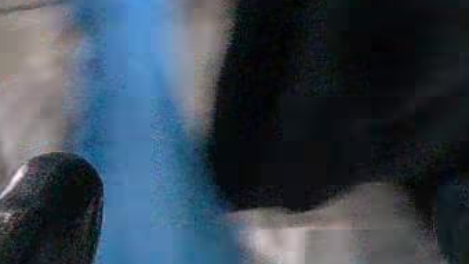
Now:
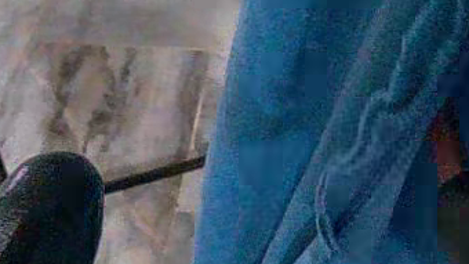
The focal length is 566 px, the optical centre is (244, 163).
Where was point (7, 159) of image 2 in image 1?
hidden
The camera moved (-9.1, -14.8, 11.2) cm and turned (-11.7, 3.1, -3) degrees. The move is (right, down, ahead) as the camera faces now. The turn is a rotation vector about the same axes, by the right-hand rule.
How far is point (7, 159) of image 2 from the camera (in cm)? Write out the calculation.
Same point in image 1: hidden, so can't triangulate
Depth by eye: about 78.7 cm
